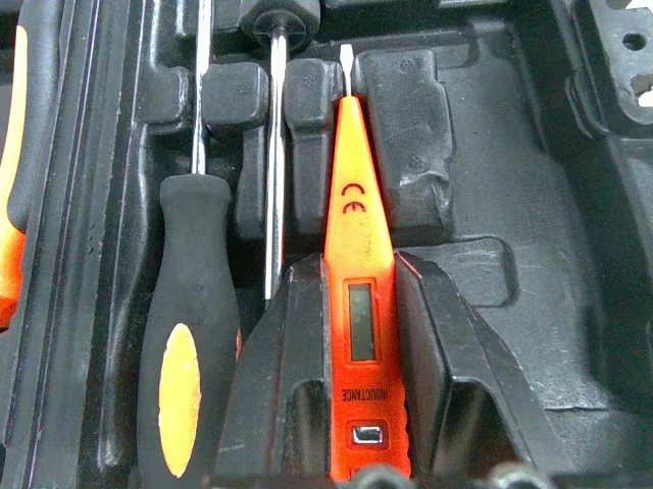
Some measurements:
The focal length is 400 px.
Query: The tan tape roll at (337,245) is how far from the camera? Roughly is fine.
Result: I can't find the tan tape roll in this picture.
Query: Can you measure the surface at (52,217) to the surface at (471,111)? Roughly is fine.
Result: roughly 12 cm
Query: Can the camera see the black moulded-plastic tool case right now? Return a boolean.
Result: true
